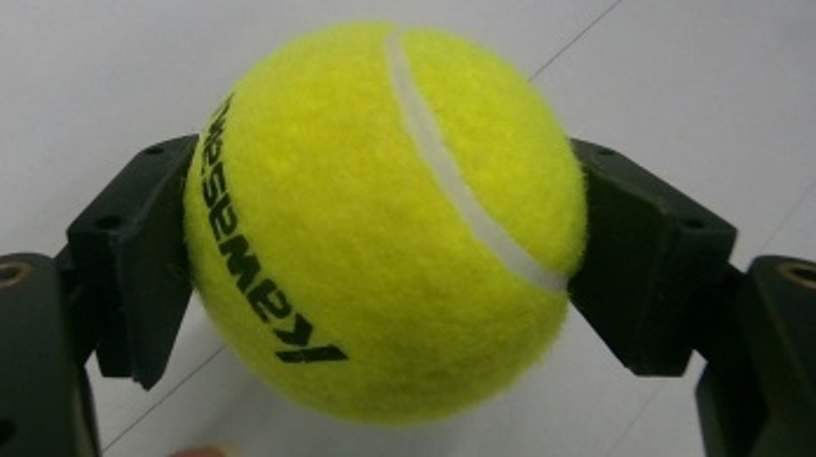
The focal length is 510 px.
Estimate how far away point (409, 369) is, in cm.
7.4
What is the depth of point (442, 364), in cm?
7.4
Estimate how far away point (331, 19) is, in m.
0.177
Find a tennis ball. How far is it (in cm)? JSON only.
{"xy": [385, 193], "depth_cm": 6.9}
